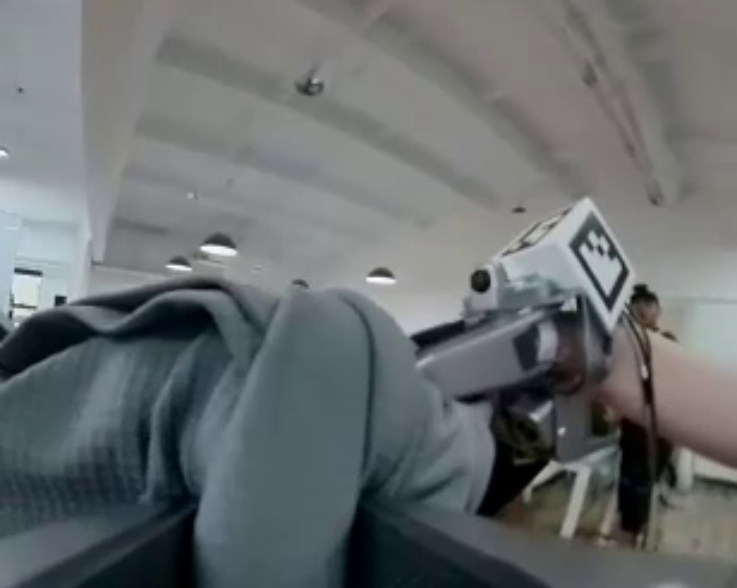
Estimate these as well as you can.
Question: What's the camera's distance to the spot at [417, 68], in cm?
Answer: about 301.9 cm

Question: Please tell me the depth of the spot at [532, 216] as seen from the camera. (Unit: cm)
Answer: about 590.0 cm

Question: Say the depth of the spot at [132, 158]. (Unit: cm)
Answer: about 432.1 cm

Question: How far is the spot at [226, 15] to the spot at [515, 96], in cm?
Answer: about 283.7 cm

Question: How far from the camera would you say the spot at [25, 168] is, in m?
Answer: about 3.819 m

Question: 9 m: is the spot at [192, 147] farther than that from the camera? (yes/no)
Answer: no

